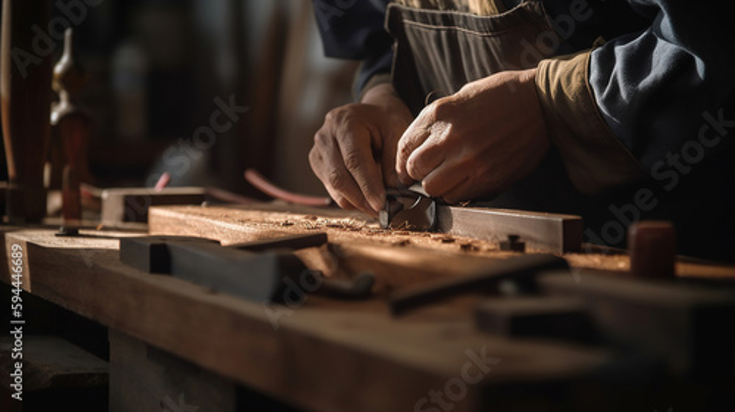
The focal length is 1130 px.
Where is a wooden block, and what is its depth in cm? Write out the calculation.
Location: (219, 267)
Edge pixels: (121, 247), (312, 281)
Apparent size = sqrt((312 - 121)**2 + (281 - 247)**2) = 194 px
Actual size ~ 14.0 cm
Distance from the camera = focal length * actual size / apparent size = 1130 * 14.0 / 194 = 81.5 cm
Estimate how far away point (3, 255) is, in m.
1.110
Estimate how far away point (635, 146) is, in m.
0.973
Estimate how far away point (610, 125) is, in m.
0.972
